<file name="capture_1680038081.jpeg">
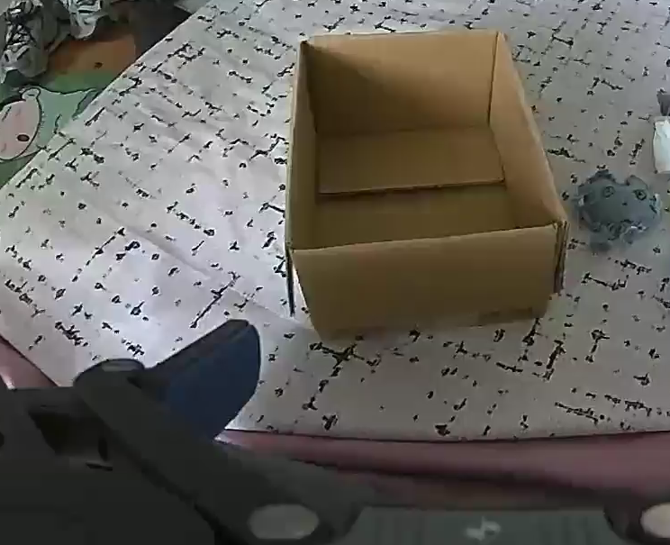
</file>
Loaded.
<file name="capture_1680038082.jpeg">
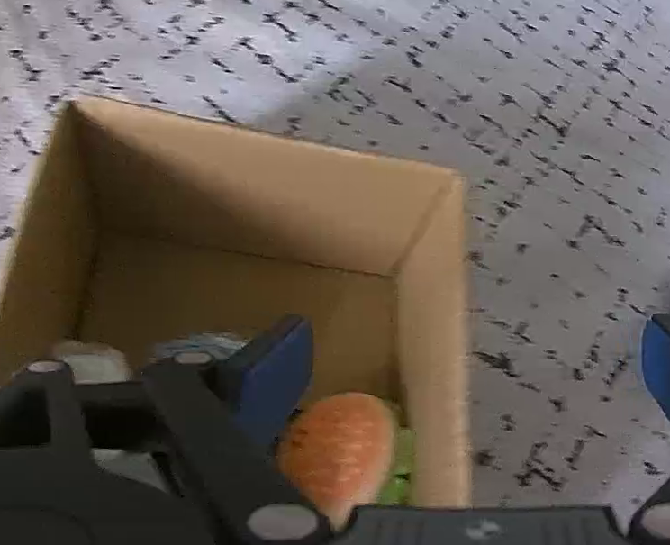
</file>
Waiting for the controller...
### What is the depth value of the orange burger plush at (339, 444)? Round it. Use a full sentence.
From where the picture was taken, the orange burger plush at (339, 444) is about 24 cm away.

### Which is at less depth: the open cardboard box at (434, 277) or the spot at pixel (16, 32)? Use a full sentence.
In the depth comparison of the open cardboard box at (434, 277) and the spot at pixel (16, 32), the closer one is the open cardboard box at (434, 277).

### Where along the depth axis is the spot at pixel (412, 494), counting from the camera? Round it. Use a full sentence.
The spot at pixel (412, 494) sits 24 cm from the camera.

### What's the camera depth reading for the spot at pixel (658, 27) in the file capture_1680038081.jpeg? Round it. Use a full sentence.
The photo places the spot at pixel (658, 27) in the file capture_1680038081.jpeg at a depth of 59 cm.

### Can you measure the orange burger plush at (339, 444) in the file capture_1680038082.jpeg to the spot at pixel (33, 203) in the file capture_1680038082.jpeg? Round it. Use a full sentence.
Measured in 3D, the distance from the orange burger plush at (339, 444) in the file capture_1680038082.jpeg to the spot at pixel (33, 203) in the file capture_1680038082.jpeg is 14 cm.

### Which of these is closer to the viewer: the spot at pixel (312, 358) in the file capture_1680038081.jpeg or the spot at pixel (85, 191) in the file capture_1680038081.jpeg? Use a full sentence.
Of the spot at pixel (312, 358) in the file capture_1680038081.jpeg and the spot at pixel (85, 191) in the file capture_1680038081.jpeg, the camera is closer to the spot at pixel (312, 358) in the file capture_1680038081.jpeg.

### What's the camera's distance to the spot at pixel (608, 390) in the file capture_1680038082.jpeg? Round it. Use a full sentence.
The estimated depth of the spot at pixel (608, 390) in the file capture_1680038082.jpeg from the camera is 31 cm.

